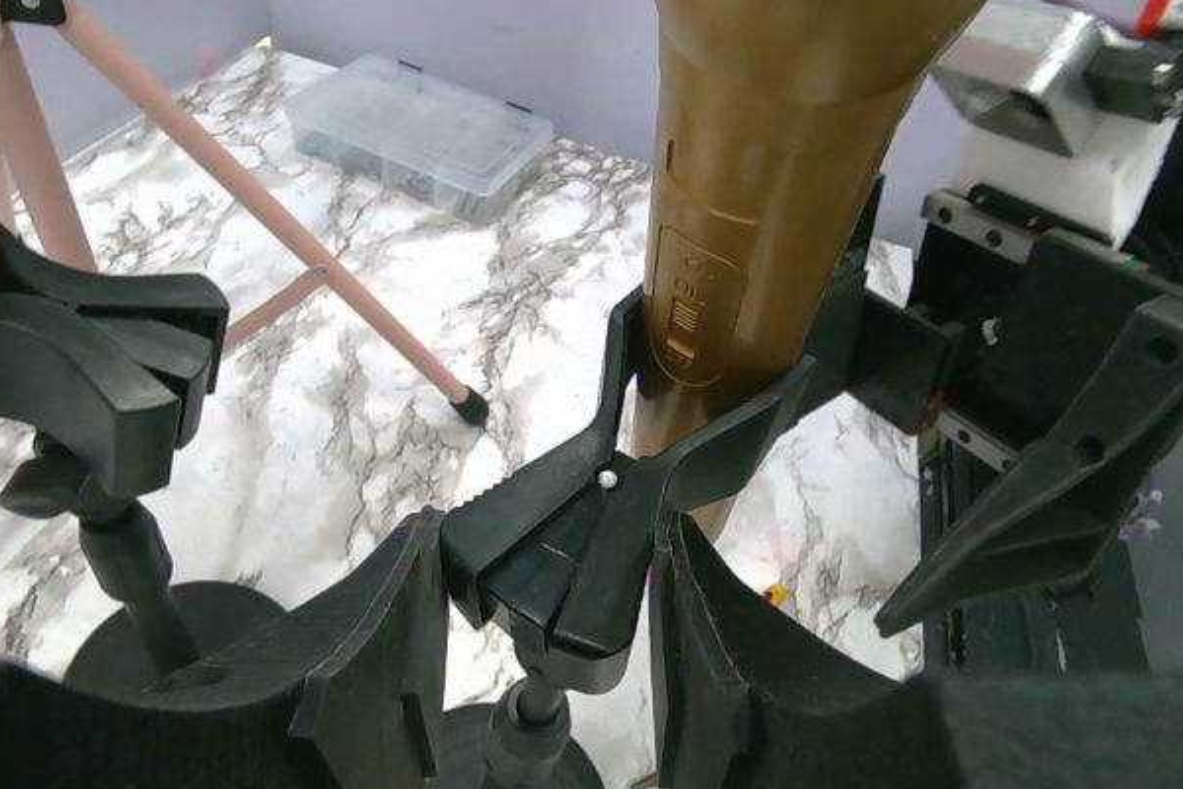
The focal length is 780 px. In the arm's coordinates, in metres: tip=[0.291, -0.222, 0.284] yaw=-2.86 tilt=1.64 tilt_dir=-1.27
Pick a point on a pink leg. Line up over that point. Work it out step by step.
Pink leg: at (83, 32)
Spot straight below the gripper: (553, 533)
Gap right in the picture ≈ -0.185 m
Gap up in the picture ≈ 0.218 m
Picture right, in the arm's axes = (cos(yaw), sin(yaw)) = (cos(-2.86), sin(-2.86)) = (-0.961, -0.278)
Picture up, in the arm's axes = (-sin(yaw), cos(yaw)) = (0.278, -0.961)
Move = gap right × picture right + gap up × picture up = -0.185 × (-0.961, -0.278) + 0.218 × (0.278, -0.961) = (0.238, -0.158) m
Target = tip + move = (0.291, -0.222) + (0.238, -0.158) = (0.529, -0.380) m
Distance to move = √(0.238² + (-0.158)²) = 0.286 m
Lined up before the move (within 0.02 m)? 0.286 ≥ 0.02, so no
